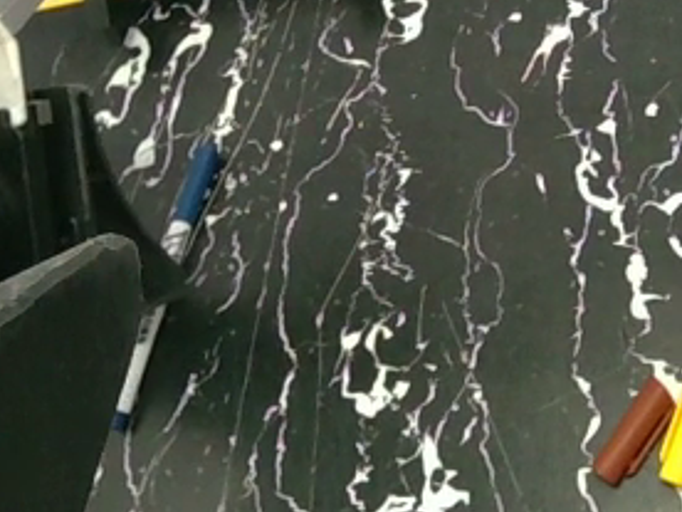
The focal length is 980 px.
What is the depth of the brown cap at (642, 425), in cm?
36.3
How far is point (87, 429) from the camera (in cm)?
12.7
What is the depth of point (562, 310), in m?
0.400
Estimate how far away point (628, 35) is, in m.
0.457
